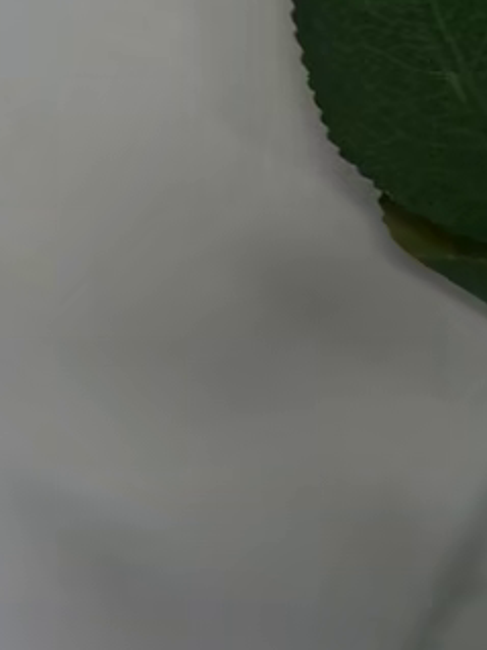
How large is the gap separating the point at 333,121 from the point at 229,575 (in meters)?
0.110

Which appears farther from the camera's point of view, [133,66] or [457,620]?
[457,620]

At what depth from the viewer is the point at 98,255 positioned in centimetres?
15.2

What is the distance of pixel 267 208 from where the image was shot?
0.479ft

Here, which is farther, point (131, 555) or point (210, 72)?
point (131, 555)

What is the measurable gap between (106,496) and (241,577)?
0.115 ft

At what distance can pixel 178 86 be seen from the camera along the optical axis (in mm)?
137

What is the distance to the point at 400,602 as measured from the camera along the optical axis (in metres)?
0.185

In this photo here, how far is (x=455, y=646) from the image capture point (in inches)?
7.45

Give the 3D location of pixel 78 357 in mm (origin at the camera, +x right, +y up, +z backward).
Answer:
(-32, -6, -162)

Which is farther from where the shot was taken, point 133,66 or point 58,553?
point 58,553

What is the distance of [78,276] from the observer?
15.4cm

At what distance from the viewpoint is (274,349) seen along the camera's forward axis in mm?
159

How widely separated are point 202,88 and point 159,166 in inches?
0.64

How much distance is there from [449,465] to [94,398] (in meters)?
0.074

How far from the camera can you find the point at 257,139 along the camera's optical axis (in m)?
0.140

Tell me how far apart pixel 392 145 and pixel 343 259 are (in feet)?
0.131

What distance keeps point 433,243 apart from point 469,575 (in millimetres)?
87

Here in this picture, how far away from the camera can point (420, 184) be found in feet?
0.375

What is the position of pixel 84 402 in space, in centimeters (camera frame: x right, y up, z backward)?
(-3.2, -1.5, -16.6)

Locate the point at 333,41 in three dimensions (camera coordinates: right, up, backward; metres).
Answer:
(0.013, 0.040, -0.109)
